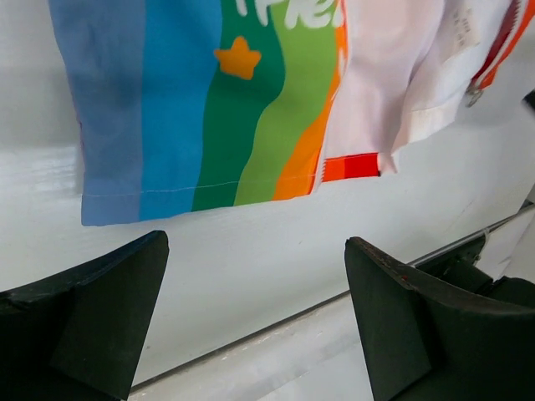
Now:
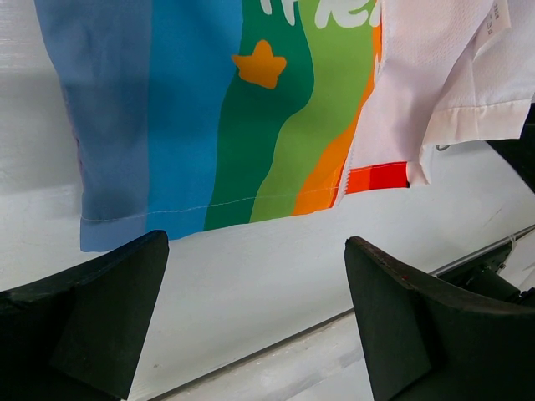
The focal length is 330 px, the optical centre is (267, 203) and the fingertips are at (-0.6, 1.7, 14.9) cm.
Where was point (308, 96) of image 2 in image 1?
[280, 87]
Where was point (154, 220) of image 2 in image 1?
[147, 198]
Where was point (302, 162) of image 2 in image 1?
[280, 149]
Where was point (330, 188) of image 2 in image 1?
[308, 175]
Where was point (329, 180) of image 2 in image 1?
[306, 167]
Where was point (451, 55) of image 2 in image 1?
[410, 54]
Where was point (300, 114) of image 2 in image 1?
[276, 104]
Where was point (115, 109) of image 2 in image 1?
[114, 97]
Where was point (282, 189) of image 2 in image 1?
[263, 174]
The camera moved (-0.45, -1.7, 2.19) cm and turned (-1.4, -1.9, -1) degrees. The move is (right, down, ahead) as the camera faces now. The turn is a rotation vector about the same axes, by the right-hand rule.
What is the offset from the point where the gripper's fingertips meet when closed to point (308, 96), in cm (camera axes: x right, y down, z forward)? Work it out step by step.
Match in image 1: (280, 87)
Lens distortion: small
Corrected for the turn = (280, 87) rotated by (1.4, 1.9, 1) degrees = (293, 78)
Parallax in y = 78 - 96 = -18 px
Pixels from centre = 78 - 203 = -125 px
Depth = (focal length × move down - pixels from centre × move ahead) / parallax = (330 × (-1.7) - (-125) × 2.19) / (-18) = (-561 - (-273.75)) / (-18) = -287.25 / (-18) = 16.0 cm
Right of the camera = (x - centre x) × depth / focal length = (308 - 267) × 16.0 / 330 = 2.0 cm
Down from the camera = (y - centre y) × depth / focal length = (96 - 203) × 16.0 / 330 = -5.2 cm
From the fingertips = (right, down, depth) - fingertips = (2.0, -5.2, 16.0) - (-0.6, 1.7, 14.9) = (2.6, -6.9, 1.1) cm
Between the fingers? no
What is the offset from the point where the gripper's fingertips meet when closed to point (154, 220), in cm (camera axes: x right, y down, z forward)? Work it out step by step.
Match in image 1: (147, 198)
Lens distortion: small
Corrected for the turn = (147, 198) rotated by (1.4, 1.9, 1) degrees = (159, 188)
Parallax in y = 188 - 220 = -32 px
Pixels from centre = 188 - 203 = -15 px
Depth = (focal length × move down - pixels from centre × move ahead) / parallax = (330 × (-1.7) - (-15) × 2.19) / (-32) = (-561 - (-32.85)) / (-32) = -528.15 / (-32) = 16.5 cm
Right of the camera = (x - centre x) × depth / focal length = (154 - 267) × 16.5 / 330 = -5.7 cm
Down from the camera = (y - centre y) × depth / focal length = (220 - 203) × 16.5 / 330 = 0.8 cm
From the fingertips = (right, down, depth) - fingertips = (-5.7, 0.8, 16.5) - (-0.6, 1.7, 14.9) = (-5.1, -0.9, 1.6) cm
Between the fingers? no
